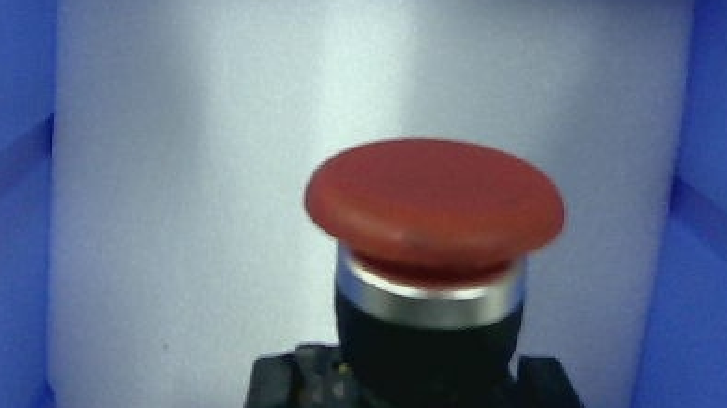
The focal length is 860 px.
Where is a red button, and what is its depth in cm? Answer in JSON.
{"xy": [433, 210], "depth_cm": 13.1}
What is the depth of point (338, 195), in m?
0.136
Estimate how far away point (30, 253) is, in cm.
23.0
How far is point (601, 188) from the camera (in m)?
0.244
